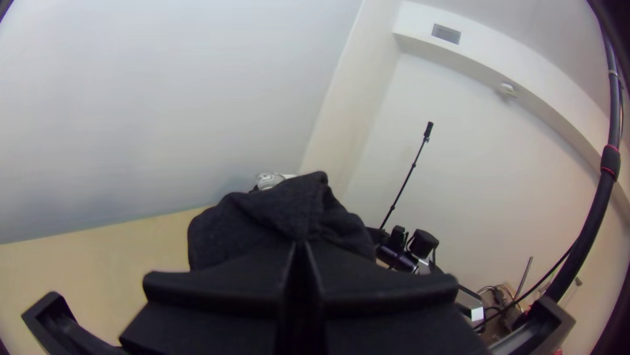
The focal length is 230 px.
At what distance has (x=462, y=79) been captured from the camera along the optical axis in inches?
55.60

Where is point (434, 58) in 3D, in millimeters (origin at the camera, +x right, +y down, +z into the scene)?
(1171, -1066, 1500)

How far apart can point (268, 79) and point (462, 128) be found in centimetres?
162.8

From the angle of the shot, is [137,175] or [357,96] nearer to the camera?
[137,175]

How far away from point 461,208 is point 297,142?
150.5cm

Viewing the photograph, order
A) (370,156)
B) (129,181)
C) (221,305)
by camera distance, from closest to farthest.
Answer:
(221,305)
(129,181)
(370,156)

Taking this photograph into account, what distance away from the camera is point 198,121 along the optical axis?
0.689 metres

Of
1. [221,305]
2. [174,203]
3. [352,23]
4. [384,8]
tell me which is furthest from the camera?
[384,8]

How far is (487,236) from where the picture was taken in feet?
4.635

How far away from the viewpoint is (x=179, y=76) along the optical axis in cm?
55.4

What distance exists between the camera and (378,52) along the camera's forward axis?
4.695ft

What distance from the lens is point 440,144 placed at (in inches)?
64.29

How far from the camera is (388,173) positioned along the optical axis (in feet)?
6.330

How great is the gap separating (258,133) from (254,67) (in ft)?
0.940

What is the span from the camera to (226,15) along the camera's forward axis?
549mm

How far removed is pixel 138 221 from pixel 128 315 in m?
0.315

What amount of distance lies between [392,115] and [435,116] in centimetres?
40.1

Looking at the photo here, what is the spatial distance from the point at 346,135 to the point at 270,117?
2.602ft

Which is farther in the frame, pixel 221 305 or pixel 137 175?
pixel 137 175

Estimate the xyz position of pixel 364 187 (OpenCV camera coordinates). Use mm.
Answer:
(613, 57, 2073)

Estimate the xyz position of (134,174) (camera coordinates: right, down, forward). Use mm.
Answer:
(-516, -22, 575)

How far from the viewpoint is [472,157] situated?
1.476 m

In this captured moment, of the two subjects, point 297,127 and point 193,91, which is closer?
point 193,91
